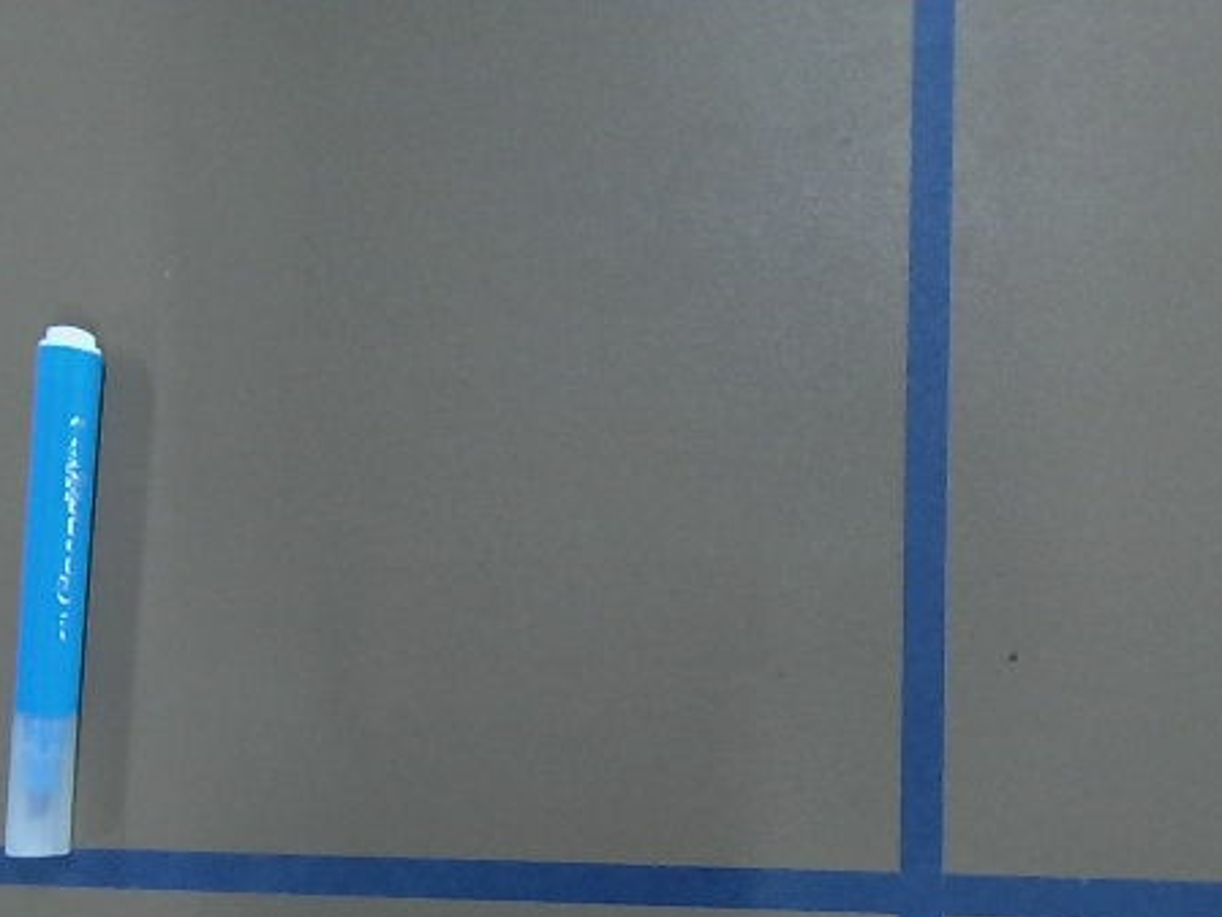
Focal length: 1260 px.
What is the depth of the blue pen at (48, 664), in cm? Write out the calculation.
Real size: about 13.3 cm
Edges: (36, 854), (72, 328)
Apparent size = sqrt((72 - 36)^2 + (854 - 328)^2) = 527 px
Distance = focal length * real size / apparent size = 1260 * 13.3 / 527 = 31.8 cm
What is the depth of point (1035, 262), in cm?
30.4
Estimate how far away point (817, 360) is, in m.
0.31
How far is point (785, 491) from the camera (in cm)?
30.8
